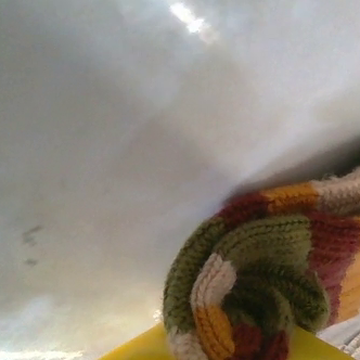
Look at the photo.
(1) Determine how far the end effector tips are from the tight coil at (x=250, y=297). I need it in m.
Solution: About 0.022 meters
